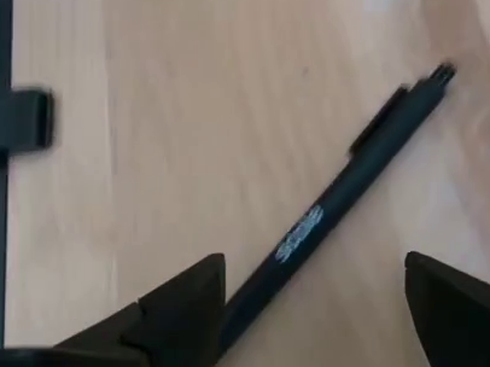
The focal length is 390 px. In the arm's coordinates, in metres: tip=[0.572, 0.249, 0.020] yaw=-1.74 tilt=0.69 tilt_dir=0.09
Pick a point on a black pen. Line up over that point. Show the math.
Black pen: at (338, 198)
Spot straight below the gripper: (319, 270)
Error right in the image ≈ 0.007 m
Error up in the image ≈ 0.019 m
Image right, in the arm's axes = (cos(yaw), sin(yaw)) = (cos(-1.74), sin(-1.74)) = (-0.168, -0.986)
Image up, in the arm's axes = (-sin(yaw), cos(yaw)) = (0.986, -0.168)
Move = error right · image right + error up · image up = 0.007 · (-0.168, -0.986) + 0.019 · (0.986, -0.168) = (0.018, -0.010) m
Target = tip + move = (0.572, 0.249) + (0.018, -0.010) = (0.590, 0.239) m
Distance to move = √(0.018² + (-0.010)²) = 0.021 m
Lined up before moving (within 0.02 m)? 0.021 ≥ 0.02, so no
